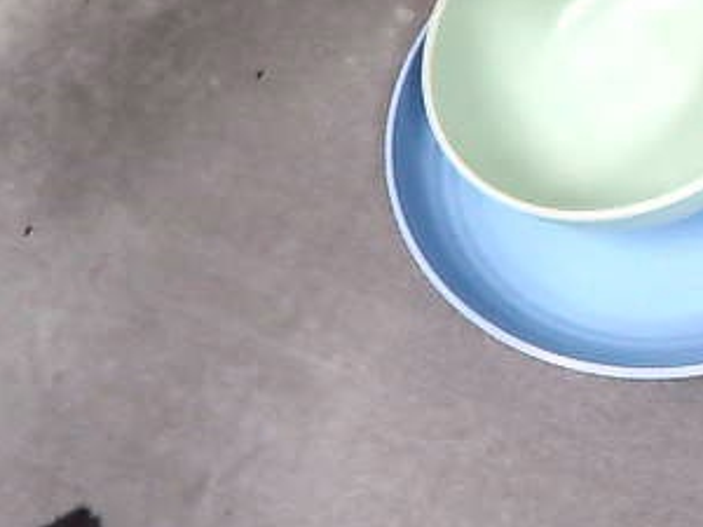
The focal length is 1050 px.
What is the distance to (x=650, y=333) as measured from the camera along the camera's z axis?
357mm

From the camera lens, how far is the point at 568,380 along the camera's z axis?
0.367m

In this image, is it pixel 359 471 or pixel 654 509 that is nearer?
pixel 654 509

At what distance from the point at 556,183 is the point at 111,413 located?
0.195 meters

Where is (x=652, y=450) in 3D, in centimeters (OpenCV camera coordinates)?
(10.1, 6.3, 34.7)

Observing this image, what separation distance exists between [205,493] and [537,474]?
0.124 m

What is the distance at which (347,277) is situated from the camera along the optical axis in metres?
0.413

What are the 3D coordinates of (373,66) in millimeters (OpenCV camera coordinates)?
(10, -84, 450)

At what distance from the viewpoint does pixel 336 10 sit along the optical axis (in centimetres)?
46.9

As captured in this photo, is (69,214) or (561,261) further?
(69,214)

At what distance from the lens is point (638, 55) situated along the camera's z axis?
0.394 metres

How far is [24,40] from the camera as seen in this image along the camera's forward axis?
526 mm

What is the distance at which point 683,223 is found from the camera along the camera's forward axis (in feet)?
1.219

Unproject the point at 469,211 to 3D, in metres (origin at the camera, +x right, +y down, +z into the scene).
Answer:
(0.045, -0.020, 0.401)

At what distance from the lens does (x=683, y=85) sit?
0.384 meters

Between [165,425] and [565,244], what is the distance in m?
0.168

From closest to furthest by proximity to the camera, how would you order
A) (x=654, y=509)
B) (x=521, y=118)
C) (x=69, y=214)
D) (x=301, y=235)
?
(x=654, y=509)
(x=521, y=118)
(x=301, y=235)
(x=69, y=214)

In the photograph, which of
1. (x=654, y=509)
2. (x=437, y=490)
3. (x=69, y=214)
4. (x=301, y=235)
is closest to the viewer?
(x=654, y=509)

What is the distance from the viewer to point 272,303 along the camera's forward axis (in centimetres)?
42.0

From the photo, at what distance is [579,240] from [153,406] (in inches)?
6.95

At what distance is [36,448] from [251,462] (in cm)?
9.4

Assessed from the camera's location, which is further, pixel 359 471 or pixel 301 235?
pixel 301 235

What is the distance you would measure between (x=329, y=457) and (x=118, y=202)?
0.156 m
